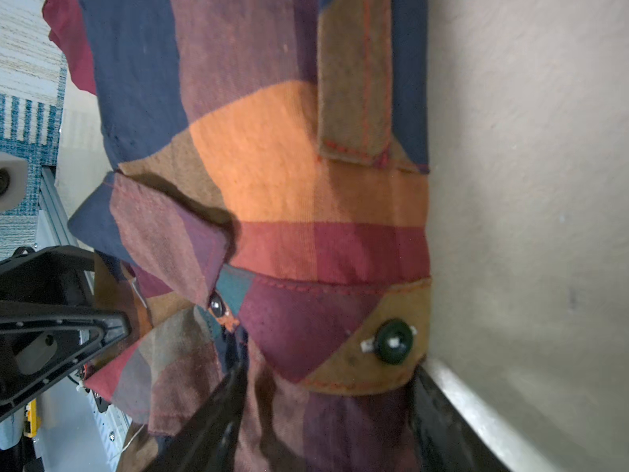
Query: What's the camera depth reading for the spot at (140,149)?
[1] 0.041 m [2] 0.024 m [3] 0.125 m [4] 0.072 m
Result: [3] 0.125 m
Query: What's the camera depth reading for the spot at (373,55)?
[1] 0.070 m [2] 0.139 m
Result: [1] 0.070 m
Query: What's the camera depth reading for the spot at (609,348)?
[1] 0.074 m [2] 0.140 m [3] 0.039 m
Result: [1] 0.074 m
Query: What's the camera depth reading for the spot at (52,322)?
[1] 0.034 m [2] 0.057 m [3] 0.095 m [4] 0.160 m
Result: [4] 0.160 m
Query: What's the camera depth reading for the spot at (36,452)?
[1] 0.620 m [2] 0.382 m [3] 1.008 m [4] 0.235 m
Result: [1] 0.620 m
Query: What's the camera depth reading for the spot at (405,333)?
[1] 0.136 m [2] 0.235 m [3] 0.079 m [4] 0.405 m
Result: [3] 0.079 m
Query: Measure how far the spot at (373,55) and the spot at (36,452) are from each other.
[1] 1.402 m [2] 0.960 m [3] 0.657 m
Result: [2] 0.960 m
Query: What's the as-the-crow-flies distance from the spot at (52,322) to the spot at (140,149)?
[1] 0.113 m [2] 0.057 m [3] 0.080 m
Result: [1] 0.113 m
